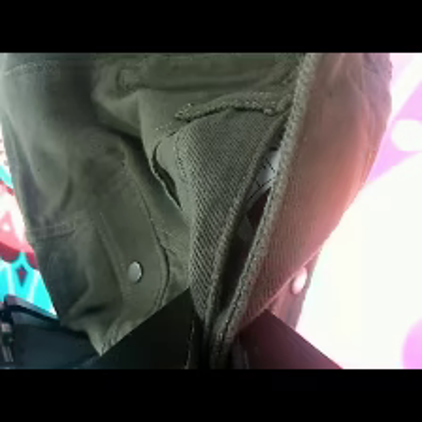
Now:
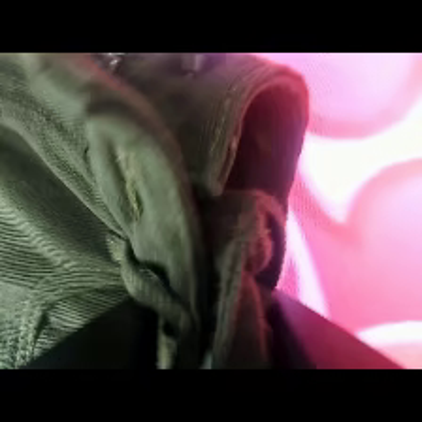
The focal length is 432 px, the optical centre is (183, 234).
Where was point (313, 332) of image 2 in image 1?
on the gripper
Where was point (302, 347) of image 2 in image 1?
on the gripper
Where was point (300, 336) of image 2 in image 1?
on the gripper
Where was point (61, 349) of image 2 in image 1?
on the gripper
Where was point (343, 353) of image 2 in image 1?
on the gripper
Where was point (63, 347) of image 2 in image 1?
on the gripper
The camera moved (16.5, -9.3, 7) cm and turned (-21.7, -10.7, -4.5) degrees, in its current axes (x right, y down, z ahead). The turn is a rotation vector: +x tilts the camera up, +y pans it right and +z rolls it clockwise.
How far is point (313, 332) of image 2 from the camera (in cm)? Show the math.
Same point in image 1: it moves with the camera, so can't triangulate
Depth by eye: about 11.8 cm
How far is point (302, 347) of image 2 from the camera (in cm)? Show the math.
Same point in image 1: it moves with the camera, so can't triangulate
Depth by eye: about 11.3 cm
